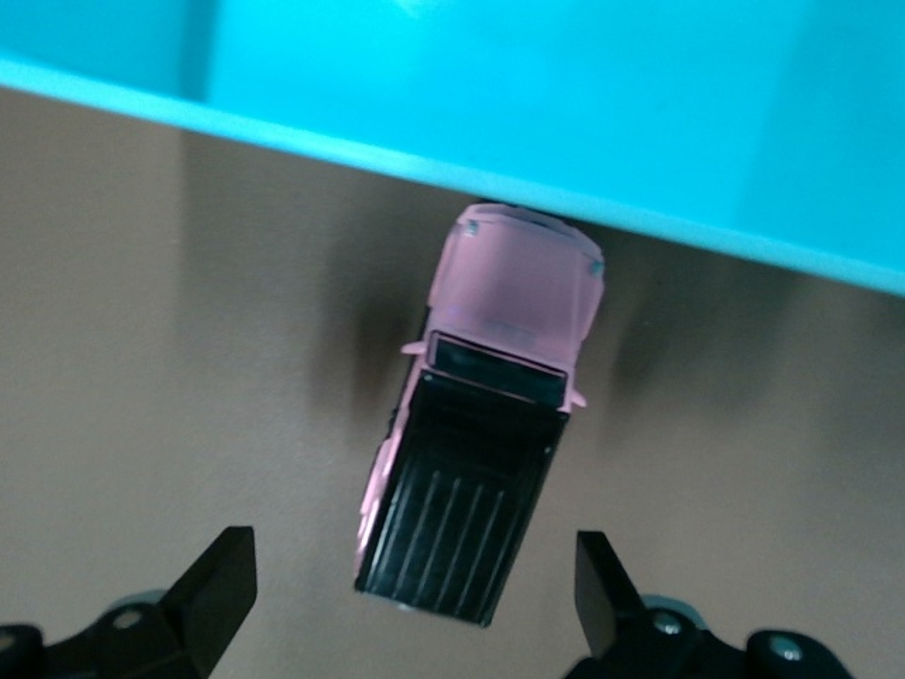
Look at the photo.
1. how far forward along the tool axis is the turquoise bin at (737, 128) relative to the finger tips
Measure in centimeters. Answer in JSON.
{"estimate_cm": 3.3}
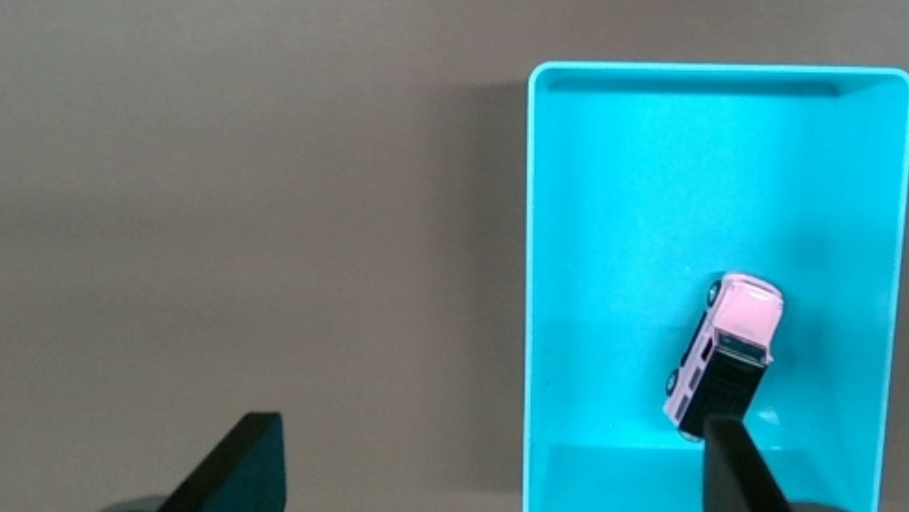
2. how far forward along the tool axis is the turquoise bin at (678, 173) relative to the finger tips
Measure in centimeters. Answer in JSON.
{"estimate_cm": 39.5}
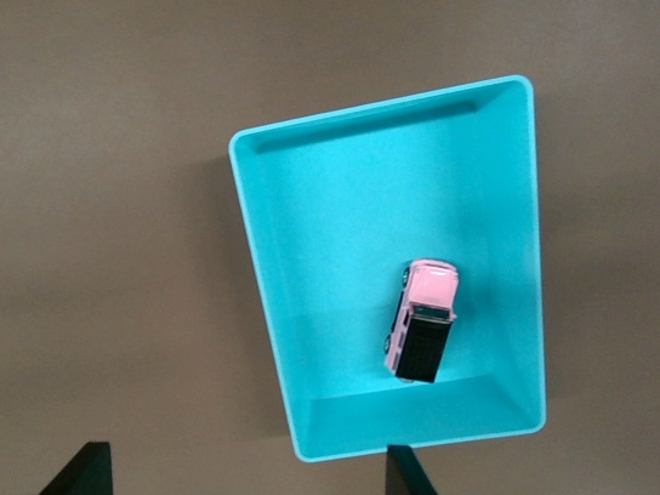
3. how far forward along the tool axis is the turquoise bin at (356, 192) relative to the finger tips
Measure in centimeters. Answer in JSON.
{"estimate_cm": 33.7}
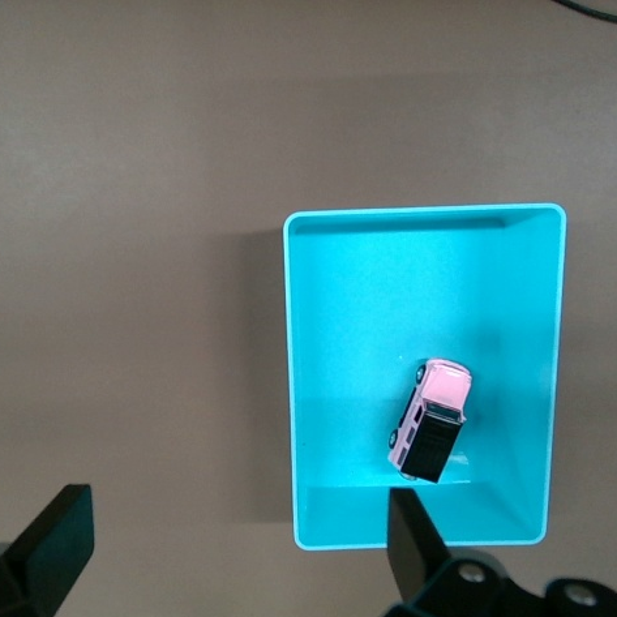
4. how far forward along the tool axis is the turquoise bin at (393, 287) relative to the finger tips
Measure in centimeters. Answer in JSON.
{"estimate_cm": 38.4}
